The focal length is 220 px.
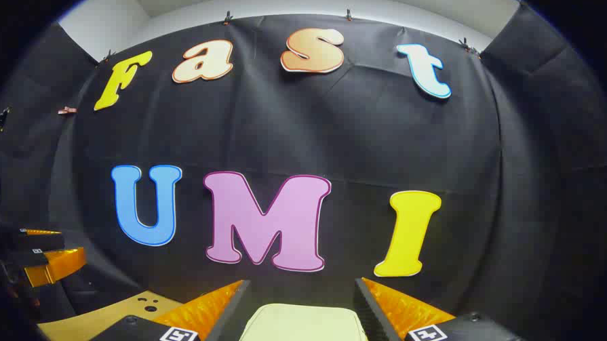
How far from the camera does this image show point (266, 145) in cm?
55.6

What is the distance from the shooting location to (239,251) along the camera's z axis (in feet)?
1.75

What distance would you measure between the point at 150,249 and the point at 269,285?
418 mm

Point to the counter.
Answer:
(83, 330)

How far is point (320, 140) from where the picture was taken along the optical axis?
0.55 m

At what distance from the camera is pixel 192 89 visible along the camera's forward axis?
1.915ft

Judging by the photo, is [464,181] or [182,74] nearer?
[464,181]

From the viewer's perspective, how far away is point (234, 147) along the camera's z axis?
560 mm

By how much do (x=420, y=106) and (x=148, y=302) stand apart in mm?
1229

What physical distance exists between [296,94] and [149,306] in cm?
99.3

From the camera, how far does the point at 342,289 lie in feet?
1.69

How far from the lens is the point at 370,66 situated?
1.838ft

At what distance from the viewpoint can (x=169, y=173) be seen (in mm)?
552

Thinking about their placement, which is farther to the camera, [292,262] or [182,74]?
[182,74]

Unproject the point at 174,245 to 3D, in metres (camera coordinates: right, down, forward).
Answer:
(-0.399, 0.253, 0.546)

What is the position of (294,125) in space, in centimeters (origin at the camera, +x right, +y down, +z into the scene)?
(-2.3, -13.4, 56.0)

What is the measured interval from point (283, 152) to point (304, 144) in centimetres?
5.7
